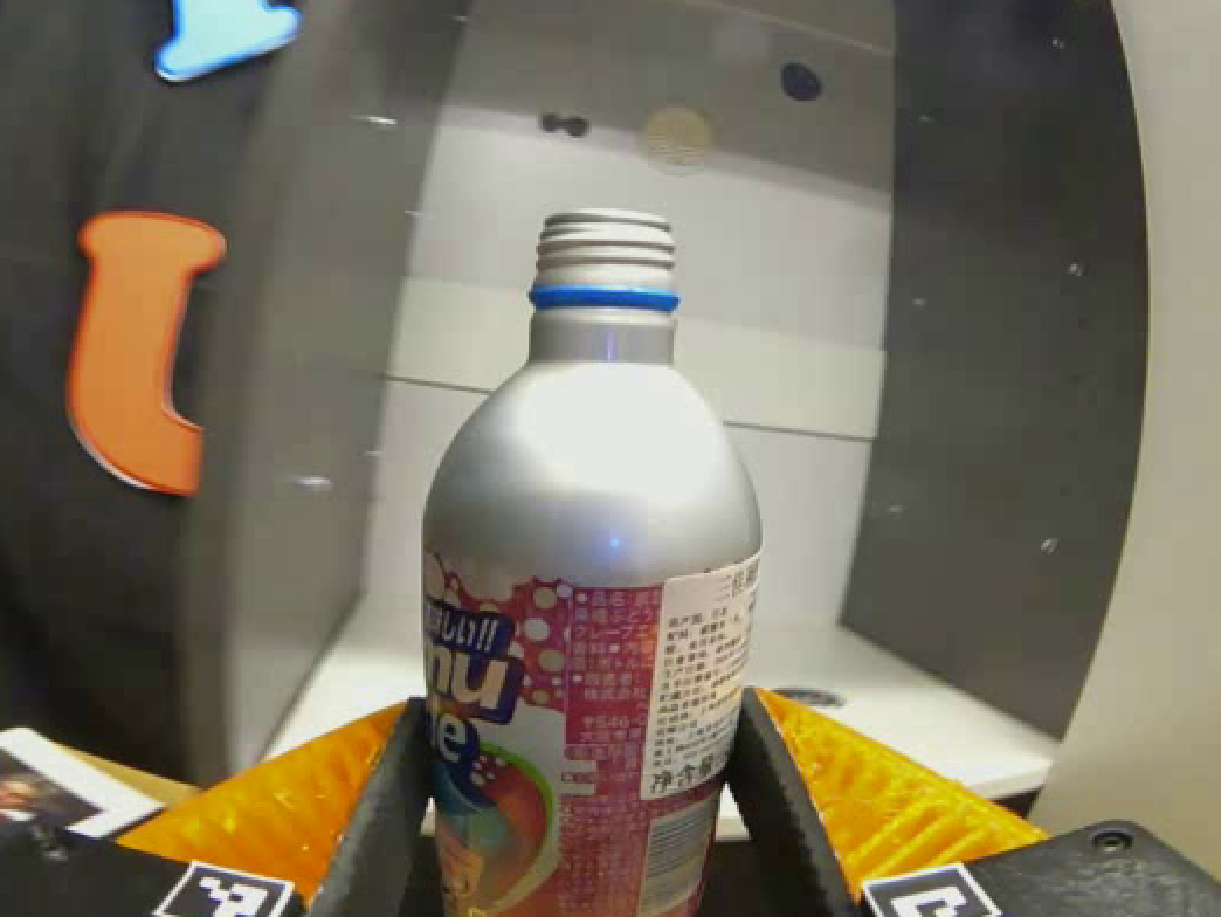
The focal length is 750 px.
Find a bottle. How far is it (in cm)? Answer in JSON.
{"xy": [595, 494], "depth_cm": 10.3}
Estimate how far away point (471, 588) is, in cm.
10.5
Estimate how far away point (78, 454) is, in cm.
60.1
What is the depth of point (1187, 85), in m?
0.247
